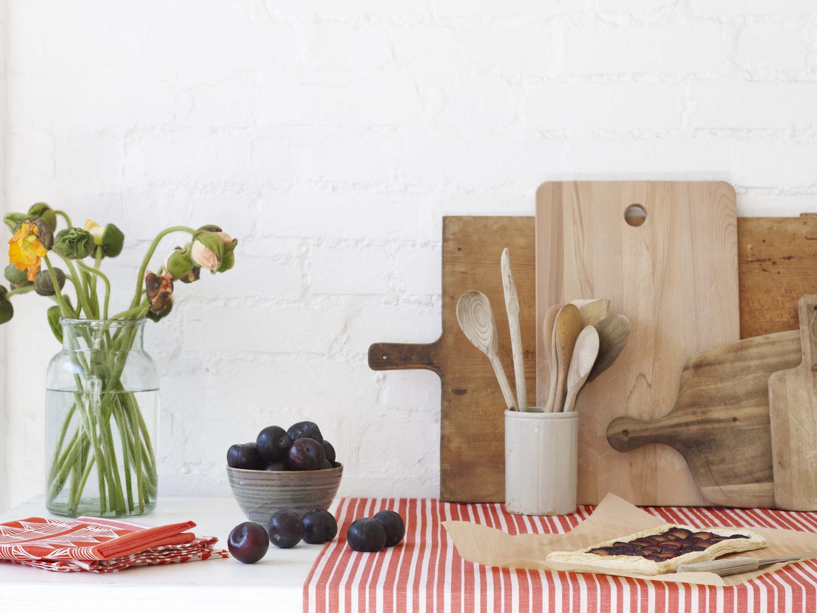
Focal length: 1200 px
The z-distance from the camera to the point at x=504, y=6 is 1.7 m.
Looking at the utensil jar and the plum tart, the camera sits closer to the plum tart.
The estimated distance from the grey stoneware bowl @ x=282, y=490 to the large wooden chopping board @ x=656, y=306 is 0.6 m.
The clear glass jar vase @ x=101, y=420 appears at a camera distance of 1.6 m.
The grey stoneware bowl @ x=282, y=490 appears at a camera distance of 1.5 m.
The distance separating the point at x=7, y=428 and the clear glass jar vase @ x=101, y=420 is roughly 0.3 m.
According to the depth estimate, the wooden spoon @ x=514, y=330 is 1.6 m from the camera.
